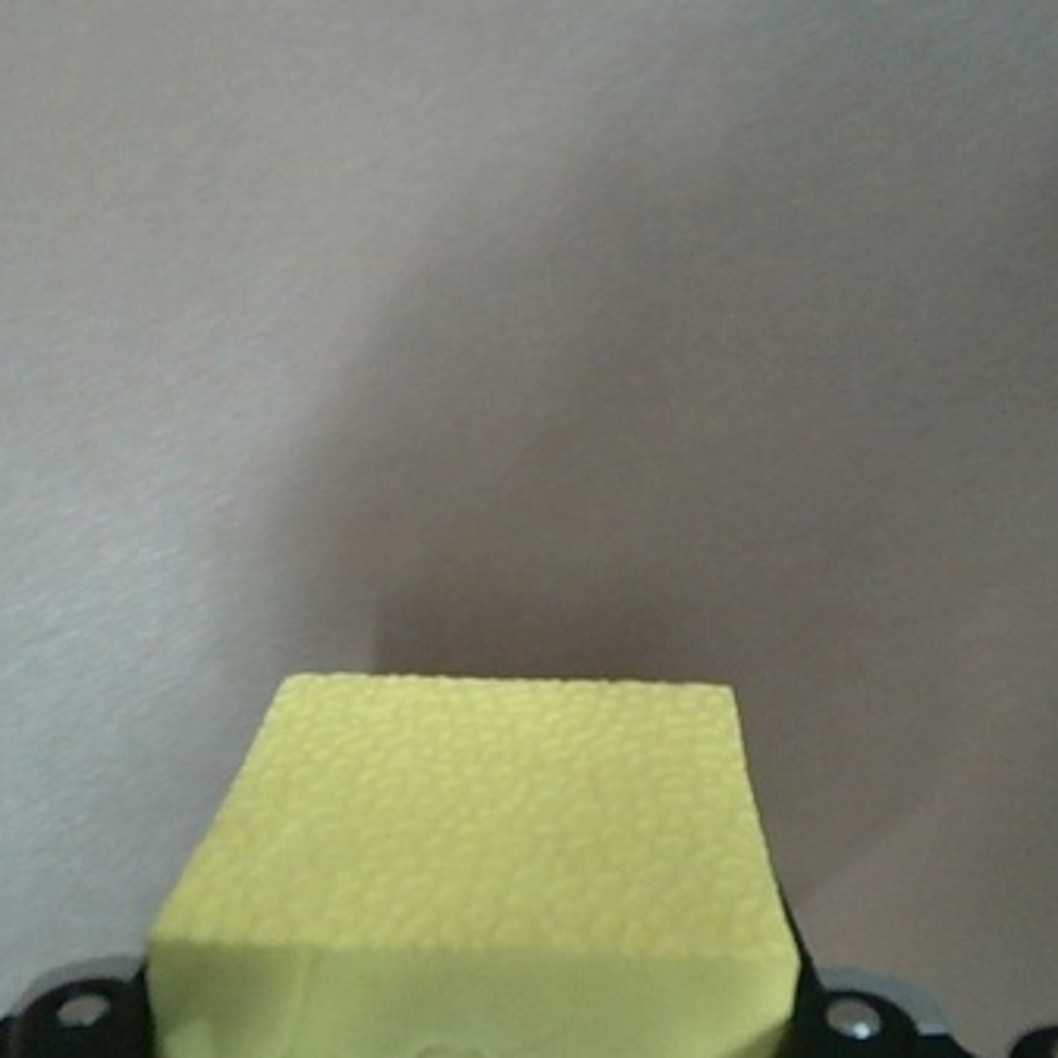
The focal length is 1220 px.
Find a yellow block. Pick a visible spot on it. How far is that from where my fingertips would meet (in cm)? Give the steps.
Where the fingertips would meet: pixel (498, 938), depth ~ 16.4 cm
Yellow block: pixel (472, 952), depth ~ 11.1 cm
Forward = object depth - fingertip depth = 11.1 - 16.4 = -5.3 cm
Right of the fingertips ~ 0.1 cm
Down from the fingertips ~ -1.9 cm
Distance = sqrt(forward**2 + right**2 + down**2) = sqrt((-5.3)**2 + 0.1**2 + (-1.9)**2) = 5.6 cm
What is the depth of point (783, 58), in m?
0.171
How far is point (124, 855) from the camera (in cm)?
19.1
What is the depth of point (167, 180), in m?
0.170
